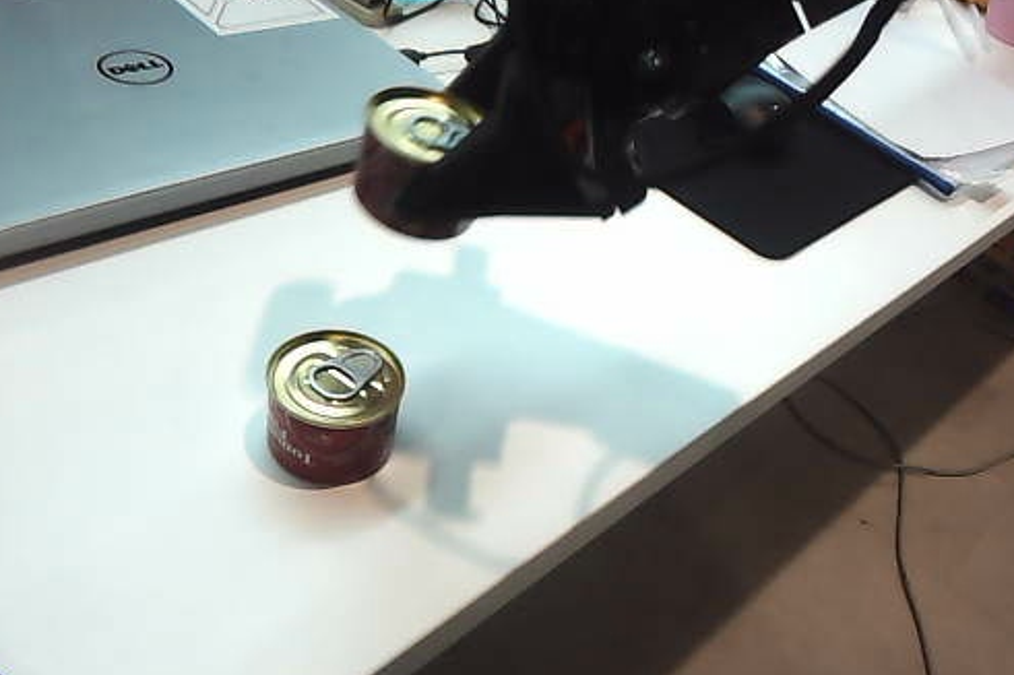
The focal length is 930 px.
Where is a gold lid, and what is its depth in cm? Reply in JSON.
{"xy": [335, 405], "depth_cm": 36.1}
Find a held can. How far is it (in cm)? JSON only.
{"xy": [407, 145], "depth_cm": 34.9}
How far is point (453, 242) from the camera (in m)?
0.515
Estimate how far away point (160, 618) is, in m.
0.324
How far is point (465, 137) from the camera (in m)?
0.335
